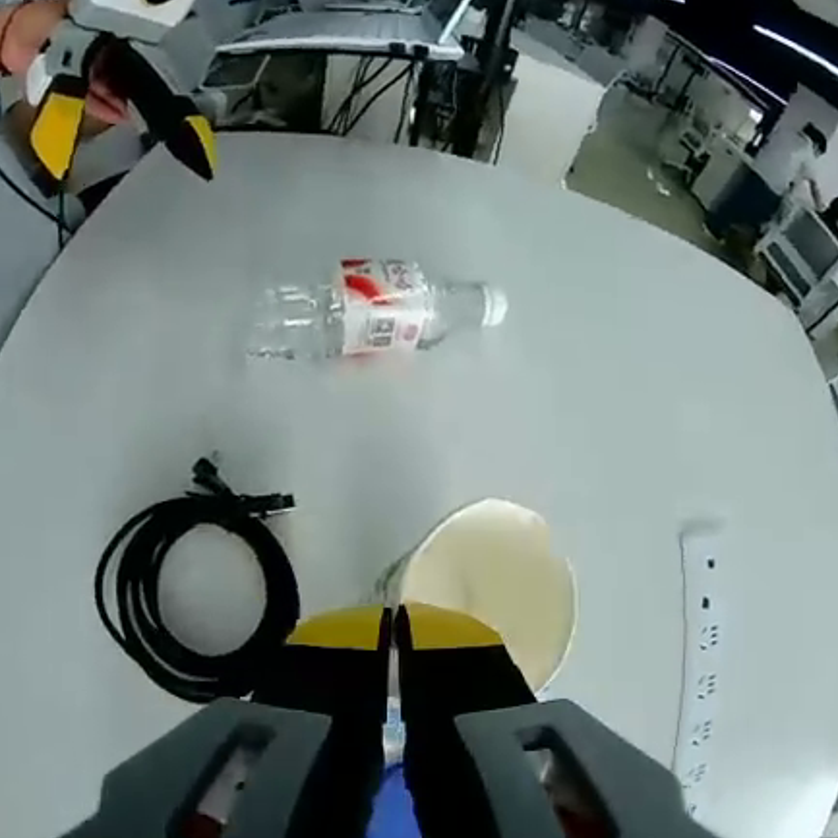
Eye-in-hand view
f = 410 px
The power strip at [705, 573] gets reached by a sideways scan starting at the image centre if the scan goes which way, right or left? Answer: right
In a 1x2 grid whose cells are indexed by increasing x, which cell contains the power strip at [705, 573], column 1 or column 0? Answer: column 1
